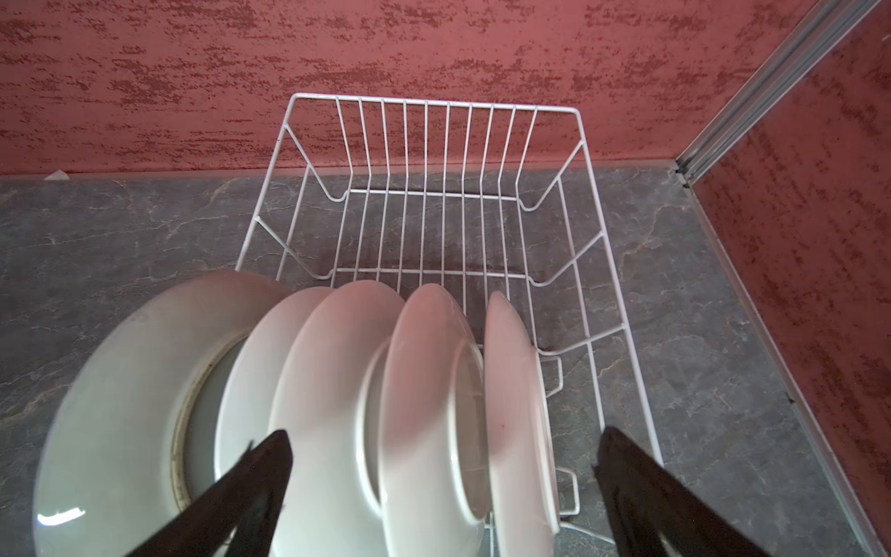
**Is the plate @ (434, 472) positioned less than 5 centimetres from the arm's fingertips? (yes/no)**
No

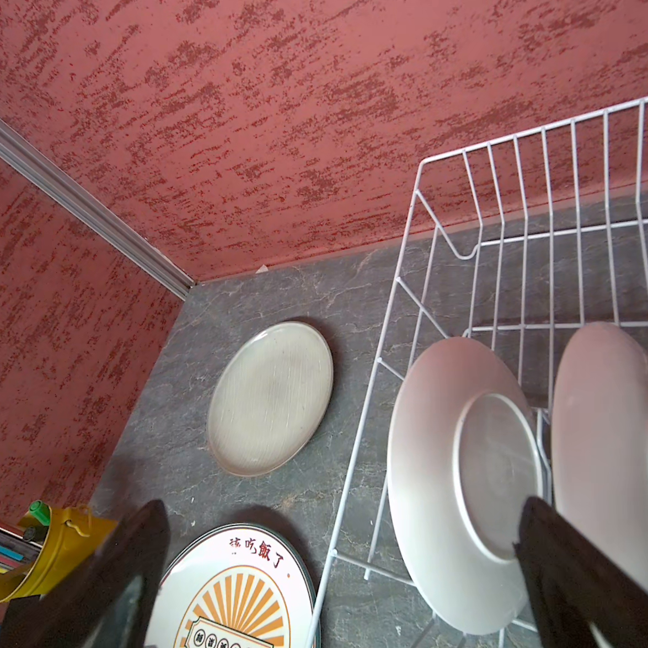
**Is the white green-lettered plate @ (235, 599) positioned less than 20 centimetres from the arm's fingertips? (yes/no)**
No

